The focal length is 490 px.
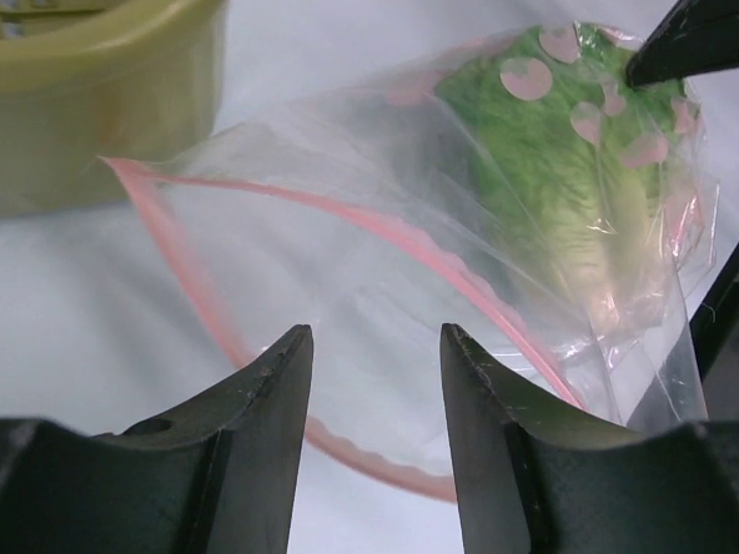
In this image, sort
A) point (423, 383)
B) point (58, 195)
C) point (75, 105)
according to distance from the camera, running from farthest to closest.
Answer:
point (423, 383) > point (58, 195) > point (75, 105)

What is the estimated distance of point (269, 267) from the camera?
0.274 meters

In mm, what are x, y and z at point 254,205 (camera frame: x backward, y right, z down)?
(-275, -65, -41)

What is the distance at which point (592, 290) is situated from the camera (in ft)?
0.890

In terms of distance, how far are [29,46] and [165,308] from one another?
16.6 cm

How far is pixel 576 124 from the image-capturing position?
10.09 inches

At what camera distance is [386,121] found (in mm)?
303

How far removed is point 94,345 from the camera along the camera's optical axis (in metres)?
0.244

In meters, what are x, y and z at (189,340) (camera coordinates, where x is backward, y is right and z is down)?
(-0.257, -0.095, 0.032)

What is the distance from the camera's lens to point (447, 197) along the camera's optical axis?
0.962 feet

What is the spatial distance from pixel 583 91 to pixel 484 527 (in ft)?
0.783

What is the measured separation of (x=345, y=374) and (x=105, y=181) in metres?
0.154

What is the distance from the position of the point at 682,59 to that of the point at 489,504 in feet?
0.843

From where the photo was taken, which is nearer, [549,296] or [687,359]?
[549,296]

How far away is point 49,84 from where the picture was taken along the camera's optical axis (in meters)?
0.116

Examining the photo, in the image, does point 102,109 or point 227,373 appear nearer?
point 102,109

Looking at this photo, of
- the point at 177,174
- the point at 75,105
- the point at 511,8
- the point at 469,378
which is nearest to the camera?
the point at 469,378

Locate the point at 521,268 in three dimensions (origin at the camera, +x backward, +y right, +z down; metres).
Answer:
(-0.283, 0.088, -0.006)

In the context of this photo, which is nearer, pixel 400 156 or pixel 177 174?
pixel 177 174

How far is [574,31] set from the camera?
257 millimetres

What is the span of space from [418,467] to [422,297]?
0.323 ft

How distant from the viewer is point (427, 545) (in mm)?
276

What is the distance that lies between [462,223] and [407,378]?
0.097 m
